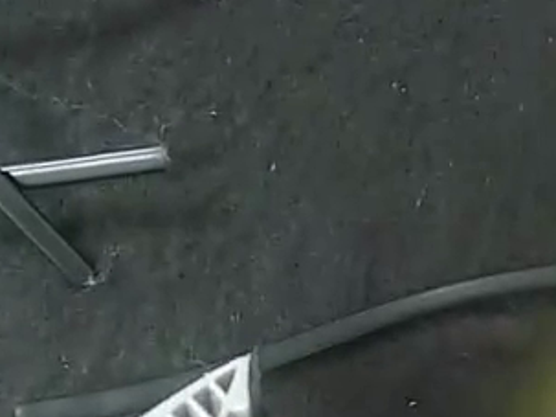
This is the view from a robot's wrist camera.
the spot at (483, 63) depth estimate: 0.190 metres
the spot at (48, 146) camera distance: 0.182 metres
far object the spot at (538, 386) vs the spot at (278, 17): the spot at (278, 17)
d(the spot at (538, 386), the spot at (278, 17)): 0.100 metres
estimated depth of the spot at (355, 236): 0.174 metres
